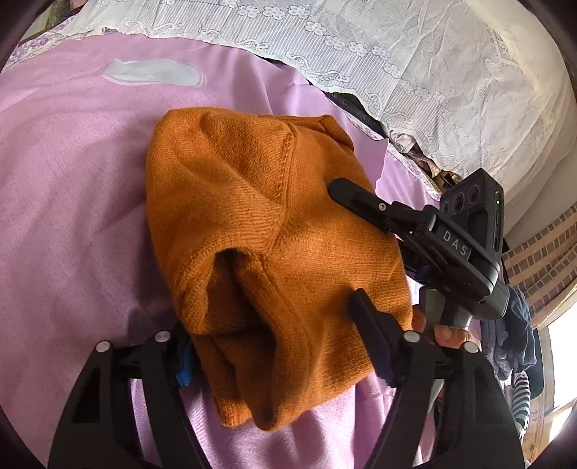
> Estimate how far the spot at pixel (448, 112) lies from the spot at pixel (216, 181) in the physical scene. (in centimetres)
Somewhere around 70.0 cm.
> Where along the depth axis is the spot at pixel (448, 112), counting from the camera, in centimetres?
It's 44.3 cm away.
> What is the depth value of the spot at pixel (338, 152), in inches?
Depth: 6.8 in.
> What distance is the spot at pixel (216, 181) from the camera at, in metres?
Looks like 0.102 m.
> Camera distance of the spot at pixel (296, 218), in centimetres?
11.3 cm from the camera.
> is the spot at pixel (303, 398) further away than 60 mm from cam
Yep
